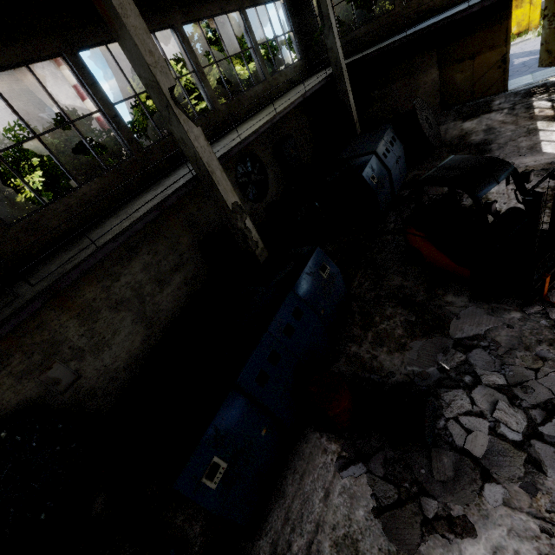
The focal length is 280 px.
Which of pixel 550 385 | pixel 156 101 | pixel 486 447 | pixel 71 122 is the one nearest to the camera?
pixel 486 447

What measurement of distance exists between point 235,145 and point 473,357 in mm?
7775

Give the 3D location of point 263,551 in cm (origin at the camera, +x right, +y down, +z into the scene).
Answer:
(-21, 411, 416)

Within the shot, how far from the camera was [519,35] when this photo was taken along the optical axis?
67.7ft

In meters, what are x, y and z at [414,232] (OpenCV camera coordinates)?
(3.25, -1.06, 6.60)

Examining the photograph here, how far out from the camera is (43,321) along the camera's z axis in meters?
6.69

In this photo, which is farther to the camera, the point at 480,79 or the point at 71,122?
the point at 480,79

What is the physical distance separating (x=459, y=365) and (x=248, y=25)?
48.9ft

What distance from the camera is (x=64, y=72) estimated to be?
6800cm

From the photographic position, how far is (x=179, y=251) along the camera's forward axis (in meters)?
9.55

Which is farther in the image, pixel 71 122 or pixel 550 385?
pixel 71 122

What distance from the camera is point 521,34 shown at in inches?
808

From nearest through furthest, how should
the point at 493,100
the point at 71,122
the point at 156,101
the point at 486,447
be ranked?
1. the point at 486,447
2. the point at 156,101
3. the point at 71,122
4. the point at 493,100

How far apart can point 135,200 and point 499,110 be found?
1513 cm

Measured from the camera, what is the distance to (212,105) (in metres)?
10.6

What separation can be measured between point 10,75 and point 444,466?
290 feet

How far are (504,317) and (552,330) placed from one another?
678 millimetres

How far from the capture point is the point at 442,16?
11.2m

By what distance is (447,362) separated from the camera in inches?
198

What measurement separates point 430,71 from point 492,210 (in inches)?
524

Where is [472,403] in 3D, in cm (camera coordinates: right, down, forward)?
(297, 193, 424)

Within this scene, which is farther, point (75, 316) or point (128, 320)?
point (128, 320)

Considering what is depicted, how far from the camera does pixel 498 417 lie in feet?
13.2
